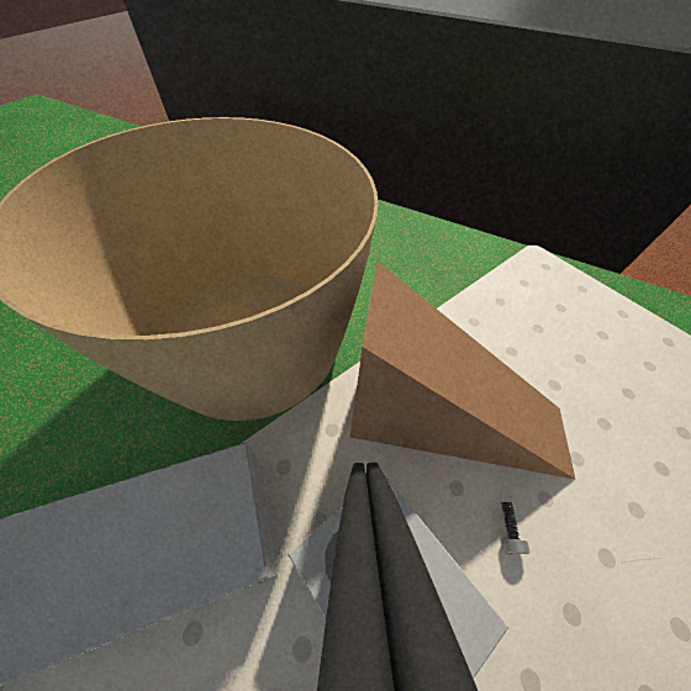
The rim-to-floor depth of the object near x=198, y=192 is 10.6 cm.
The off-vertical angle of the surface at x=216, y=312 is 90 degrees.
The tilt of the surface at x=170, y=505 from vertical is 90 degrees.
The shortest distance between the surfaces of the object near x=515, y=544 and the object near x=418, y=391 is 2.0 cm.
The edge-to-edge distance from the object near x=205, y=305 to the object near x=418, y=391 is 0.5 cm.
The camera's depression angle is 56 degrees.
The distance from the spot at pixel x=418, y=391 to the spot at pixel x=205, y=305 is 18.3 cm.
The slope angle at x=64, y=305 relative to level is 82 degrees.
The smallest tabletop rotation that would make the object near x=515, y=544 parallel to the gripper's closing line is 86 degrees.
